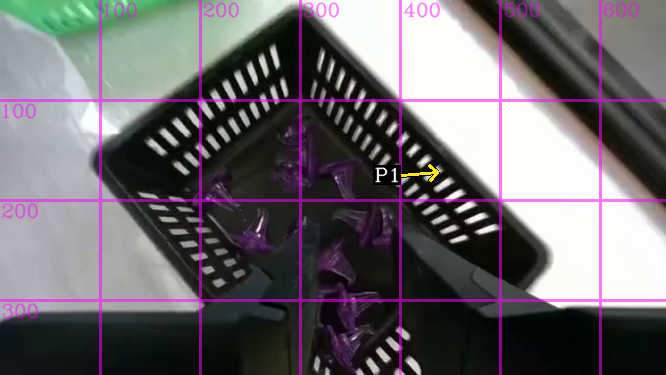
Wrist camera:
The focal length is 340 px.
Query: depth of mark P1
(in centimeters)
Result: Close to 15.2 centimeters.
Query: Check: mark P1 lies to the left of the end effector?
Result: No
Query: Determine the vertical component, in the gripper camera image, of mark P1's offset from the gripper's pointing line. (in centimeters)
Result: Roughly 0.7 centimeters up.
